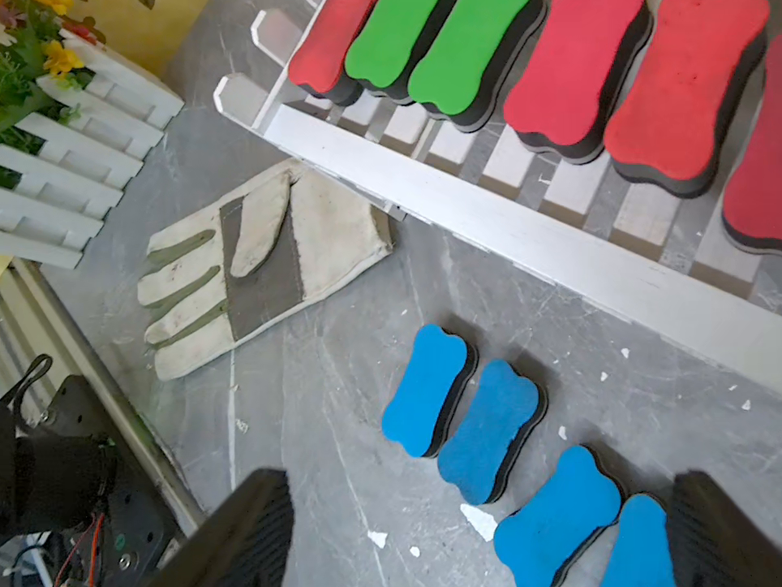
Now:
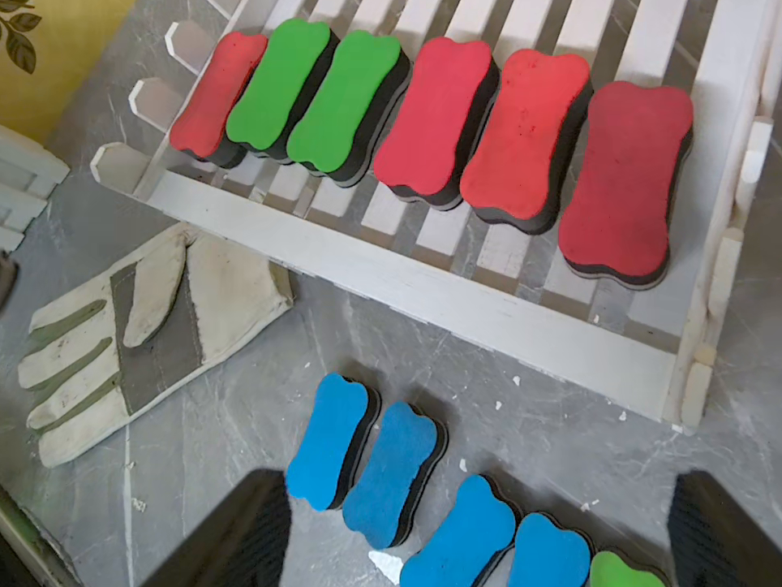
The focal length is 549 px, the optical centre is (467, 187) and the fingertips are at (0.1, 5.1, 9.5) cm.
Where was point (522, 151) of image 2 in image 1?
[681, 102]
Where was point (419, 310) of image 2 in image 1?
[549, 270]
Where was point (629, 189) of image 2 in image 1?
out of view
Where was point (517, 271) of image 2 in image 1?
[662, 237]
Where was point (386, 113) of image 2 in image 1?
[516, 53]
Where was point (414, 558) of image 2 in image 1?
[509, 519]
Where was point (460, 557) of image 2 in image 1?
[558, 526]
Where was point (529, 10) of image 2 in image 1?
out of view
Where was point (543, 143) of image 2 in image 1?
[708, 94]
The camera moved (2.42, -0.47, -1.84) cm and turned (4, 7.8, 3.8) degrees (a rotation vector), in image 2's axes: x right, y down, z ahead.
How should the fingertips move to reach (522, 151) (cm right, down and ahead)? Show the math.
In image 1: (681, 102)
Lens distortion: small
Corrected for the turn = (681, 102) rotated by (-4, -7.8, -3.8) degrees = (593, 133)
Shift in x = 593 − 522 = 71 px
Pixels from centre = 593 − 467 = 126 px
Depth = (focal length × move right − pixels from centre × move ahead) ÷ shift = (549 × 2.42 − 126 × (-1.84)) ÷ 71 = (1328.58 − (-231.84)) ÷ 71 = 1560.42 ÷ 71 = 22.0 cm
Right of the camera = (x − centre x) × depth ÷ focal length = (522 − 467) × 22.0 ÷ 549 = 2.2 cm
Down from the camera = (y − centre y) × depth ÷ focal length = (151 − 187) × 22.0 ÷ 549 = -1.4 cm
Offset = (right, down, depth) − fingertips = (2.2, -1.4, 22.0) − (0.1, 5.1, 9.5) = (2.1, -6.5, 12.5) cm
Would closing now pinch that exact spot? no
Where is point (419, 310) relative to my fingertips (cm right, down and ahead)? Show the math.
In image 1: (549, 270)
Lens distortion: small
Corrected for the turn = (549, 270) rotated by (-4, -7.8, -3.8) degrees = (481, 305)
Shift in x = 481 − 419 = 62 px
Pixels from centre = 481 − 467 = 14 px
Depth = (focal length × move right − pixels from centre × move ahead) ÷ shift = (549 × 2.42 − 14 × (-1.84)) ÷ 62 = (1328.58 − (-25.76)) ÷ 62 = 1354.34 ÷ 62 = 21.8 cm
Right of the camera ≈ -1.9 cm
Down from the camera ≈ 4.6 cm
Offset = (right, down, depth) − fingertips = (-1.9, 4.6, 21.8) − (0.1, 5.1, 9.5) = (-2.0, -0.5, 12.3) cm
Would closing now pinch that exact spot? no
